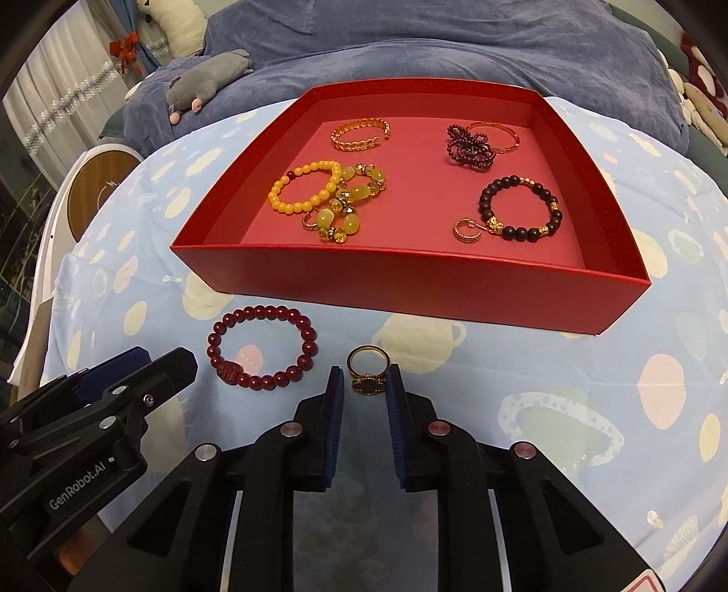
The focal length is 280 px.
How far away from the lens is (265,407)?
5.08 inches

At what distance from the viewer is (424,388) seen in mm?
121

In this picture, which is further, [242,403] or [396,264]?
[242,403]

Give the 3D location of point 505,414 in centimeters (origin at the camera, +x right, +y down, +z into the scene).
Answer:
(6.2, 4.8, 10.7)

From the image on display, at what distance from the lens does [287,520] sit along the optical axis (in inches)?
1.88

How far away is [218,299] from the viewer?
0.17 metres

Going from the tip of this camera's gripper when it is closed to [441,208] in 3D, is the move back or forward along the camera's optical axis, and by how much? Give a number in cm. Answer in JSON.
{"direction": "forward", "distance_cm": 4.3}

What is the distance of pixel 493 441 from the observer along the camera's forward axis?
4.05 inches

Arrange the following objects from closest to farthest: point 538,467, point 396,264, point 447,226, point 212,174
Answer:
point 538,467, point 396,264, point 447,226, point 212,174

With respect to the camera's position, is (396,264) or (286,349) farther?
(286,349)

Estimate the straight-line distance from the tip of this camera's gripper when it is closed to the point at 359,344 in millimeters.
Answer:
20

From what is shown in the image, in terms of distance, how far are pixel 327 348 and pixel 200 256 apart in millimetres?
84

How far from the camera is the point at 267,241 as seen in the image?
0.18 meters

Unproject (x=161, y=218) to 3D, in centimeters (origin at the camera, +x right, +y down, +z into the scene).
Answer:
(-23.4, -10.0, 24.9)

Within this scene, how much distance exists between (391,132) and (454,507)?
0.28m

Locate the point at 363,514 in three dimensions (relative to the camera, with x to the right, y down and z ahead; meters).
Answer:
(-0.001, 0.089, 0.097)

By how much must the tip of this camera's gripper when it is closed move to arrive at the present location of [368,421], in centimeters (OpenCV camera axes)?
(0.0, 1.5, -1.1)

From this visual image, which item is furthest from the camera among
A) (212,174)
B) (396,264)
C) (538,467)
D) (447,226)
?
(212,174)

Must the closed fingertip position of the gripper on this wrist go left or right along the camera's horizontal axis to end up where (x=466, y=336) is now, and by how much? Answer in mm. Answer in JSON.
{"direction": "right", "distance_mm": 47}

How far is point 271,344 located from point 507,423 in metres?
0.12

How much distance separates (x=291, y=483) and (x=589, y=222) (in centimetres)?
19.2

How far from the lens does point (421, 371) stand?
12.5cm

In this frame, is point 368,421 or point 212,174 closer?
point 368,421

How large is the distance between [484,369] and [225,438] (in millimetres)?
134

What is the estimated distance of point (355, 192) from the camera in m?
0.17

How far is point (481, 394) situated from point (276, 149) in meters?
0.24

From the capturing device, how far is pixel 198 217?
147 mm
